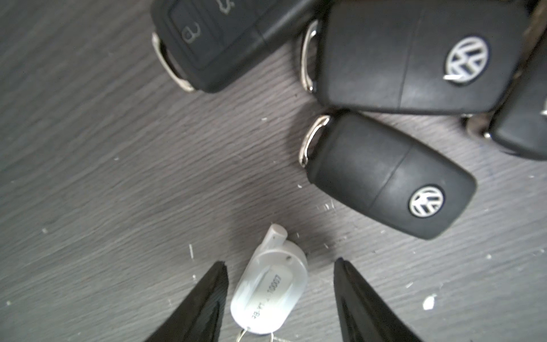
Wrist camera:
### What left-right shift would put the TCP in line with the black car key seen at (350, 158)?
Right by 2.7 centimeters.

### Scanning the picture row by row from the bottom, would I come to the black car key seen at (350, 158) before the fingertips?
No.

